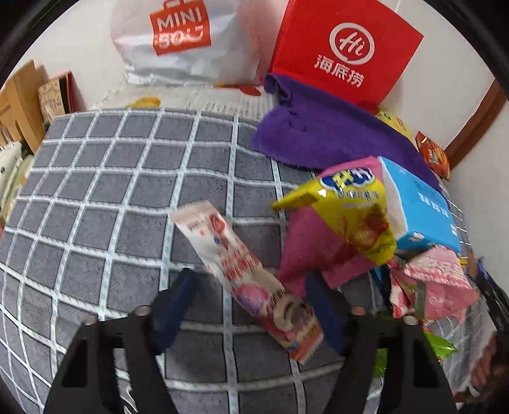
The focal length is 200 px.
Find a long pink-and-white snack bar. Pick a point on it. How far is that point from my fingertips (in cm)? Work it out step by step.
Where the fingertips would meet: pixel (250, 272), depth ~ 13.1 cm
Long pink-and-white snack bar: pixel (241, 271), depth ~ 10.7 cm
Forward = object depth - fingertip depth = 10.7 - 13.1 = -2.4 cm
Right of the fingertips ~ -0.5 cm
Down from the fingertips ~ -0.7 cm
Straight-line distance = sqrt(forward**2 + right**2 + down**2) = sqrt((-2.4)**2 + (-0.5)**2 + (-0.7)**2) = 2.5 cm
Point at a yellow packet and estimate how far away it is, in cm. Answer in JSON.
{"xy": [349, 210], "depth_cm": 10.3}
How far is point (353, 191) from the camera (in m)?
0.102
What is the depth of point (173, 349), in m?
0.089
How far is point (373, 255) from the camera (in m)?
0.128
